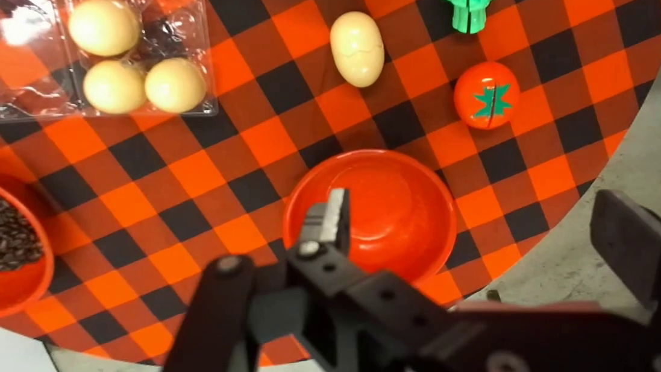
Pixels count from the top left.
width (the tomato at <485, 98>): 5.7 centimeters
physical length of the egg at <354, 33>: 6.2 centimeters
the egg at <354, 33> real width: 4.3 centimeters
